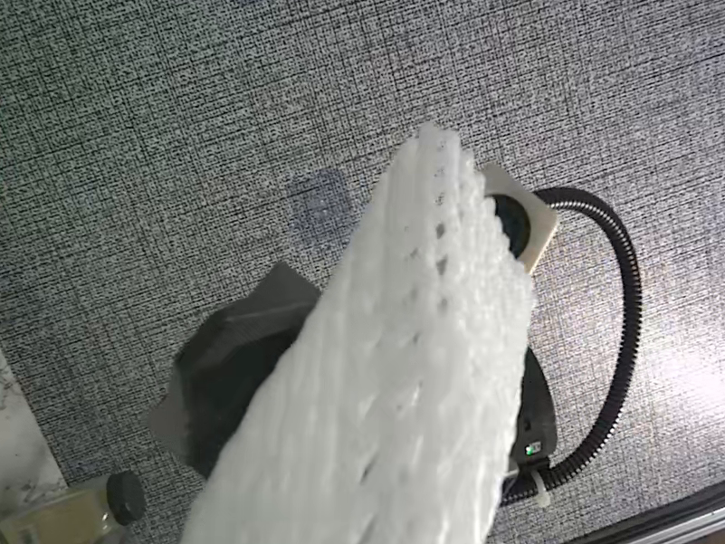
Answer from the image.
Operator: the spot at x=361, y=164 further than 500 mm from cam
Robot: yes
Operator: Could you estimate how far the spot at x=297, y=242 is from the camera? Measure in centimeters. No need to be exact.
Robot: ~69 cm
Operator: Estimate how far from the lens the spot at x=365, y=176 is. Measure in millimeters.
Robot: ~685 mm
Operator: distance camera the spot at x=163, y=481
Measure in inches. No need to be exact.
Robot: ~28 in
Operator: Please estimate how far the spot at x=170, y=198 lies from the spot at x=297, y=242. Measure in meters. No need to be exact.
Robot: ~0.14 m
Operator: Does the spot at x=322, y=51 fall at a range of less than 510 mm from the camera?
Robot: no
